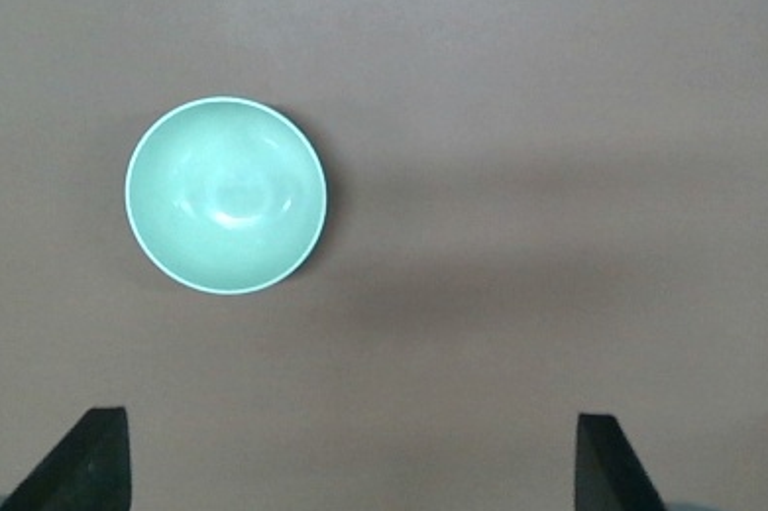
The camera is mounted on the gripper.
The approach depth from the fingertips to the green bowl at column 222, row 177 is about 15.4 in.
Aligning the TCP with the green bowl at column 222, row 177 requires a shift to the left.
